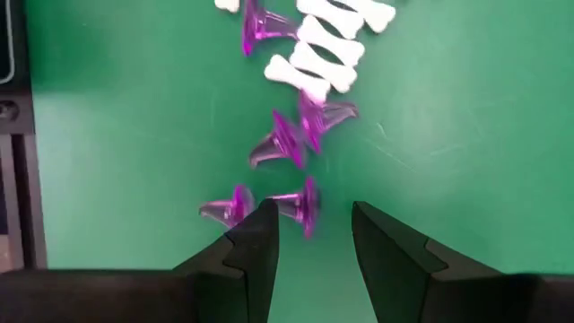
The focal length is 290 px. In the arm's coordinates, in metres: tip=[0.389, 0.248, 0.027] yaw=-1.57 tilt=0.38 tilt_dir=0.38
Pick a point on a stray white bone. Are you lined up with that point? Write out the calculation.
Stray white bone: pixel (347, 49)
Where the gripper would land: (316, 209)
Offset right in the image ≈ 0.011 m
Offset up in the image ≈ 0.060 m
Image right, in the arm's axes = (cos(yaw), sin(yaw)) = (cos(-1.57), sin(-1.57)) = (0.001, -1.000)
Image up, in the arm's axes = (-sin(yaw), cos(yaw)) = (1.000, 0.001)
Move = offset right × image right + offset up × image up = 0.011 × (0.001, -1.000) + 0.060 × (1.000, 0.001) = (0.060, -0.011) m
Target = tip + move = (0.389, 0.248) + (0.060, -0.011) = (0.449, 0.237) m
Distance to move = √(0.060² + (-0.011)²) = 0.061 m
Lined up (within 0.02 m)? 0.061 ≥ 0.02, so no
